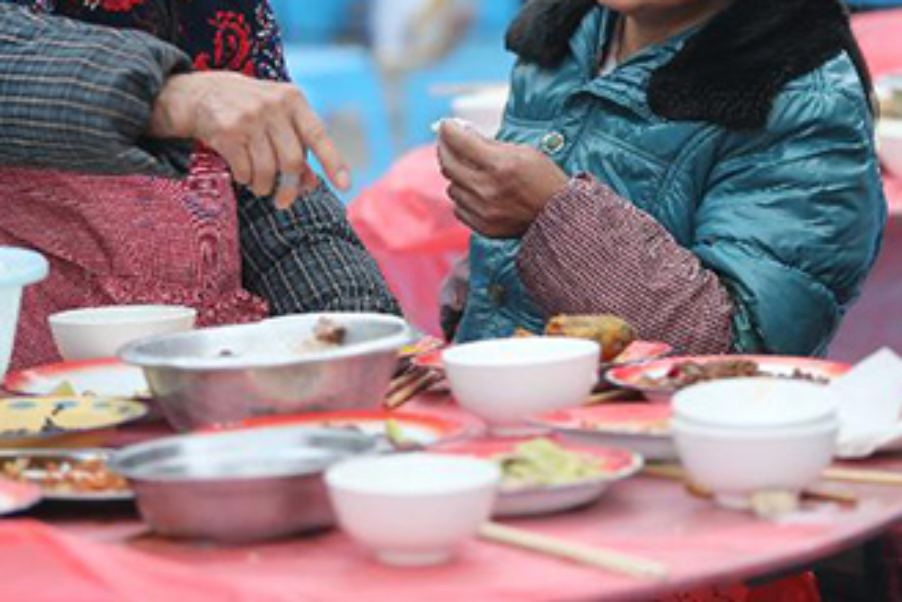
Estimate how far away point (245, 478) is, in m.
3.824
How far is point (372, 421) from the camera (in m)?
4.267
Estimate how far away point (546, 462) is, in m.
3.996
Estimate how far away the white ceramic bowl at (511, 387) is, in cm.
433.3
